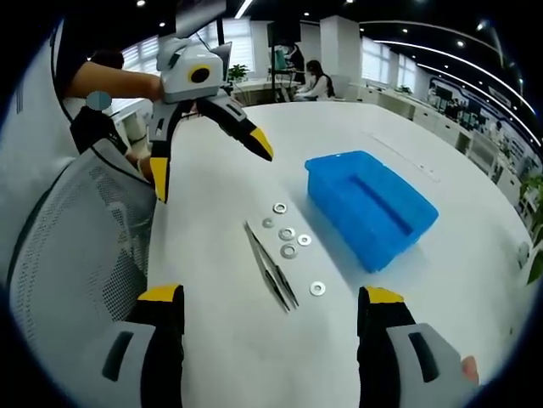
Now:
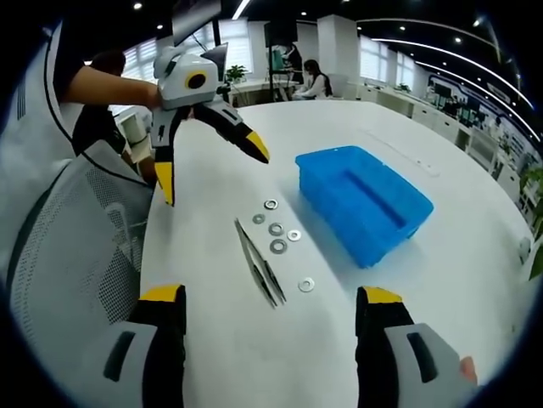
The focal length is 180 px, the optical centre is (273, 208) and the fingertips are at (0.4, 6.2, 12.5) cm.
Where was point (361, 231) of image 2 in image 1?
[369, 237]
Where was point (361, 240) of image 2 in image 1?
[369, 246]
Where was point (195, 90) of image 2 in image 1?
[198, 84]
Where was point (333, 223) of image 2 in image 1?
[341, 227]
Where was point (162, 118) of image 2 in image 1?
[162, 111]
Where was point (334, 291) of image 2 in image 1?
[344, 295]
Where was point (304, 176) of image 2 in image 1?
[312, 180]
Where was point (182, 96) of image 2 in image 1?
[185, 90]
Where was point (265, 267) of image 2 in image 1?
[277, 272]
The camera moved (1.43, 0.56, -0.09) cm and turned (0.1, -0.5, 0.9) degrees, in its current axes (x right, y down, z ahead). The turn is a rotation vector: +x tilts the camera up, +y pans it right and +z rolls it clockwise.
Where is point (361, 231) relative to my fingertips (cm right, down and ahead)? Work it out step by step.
Same point in image 1: (369, 237)
Lens distortion: too large to triangulate
Depth ≈ 15.4 cm
Right of the camera ≈ 8.3 cm
Down from the camera ≈ 2.2 cm
From the fingertips = (right, down, depth) - fingertips = (8.3, 2.2, 15.4) - (0.4, 6.2, 12.5) = (7.9, -4.0, 2.9) cm
If I closed now, would that point be between the fingertips? no
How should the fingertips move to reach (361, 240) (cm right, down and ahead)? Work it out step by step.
Same point in image 1: (369, 246)
Lens distortion: too large to triangulate
Depth ≈ 16.0 cm
Right of the camera ≈ 8.6 cm
Down from the camera ≈ 3.2 cm
From the fingertips = (right, down, depth) - fingertips = (8.6, 3.2, 16.0) - (0.4, 6.2, 12.5) = (8.2, -3.0, 3.5) cm
If I closed now, would that point be between the fingertips? no
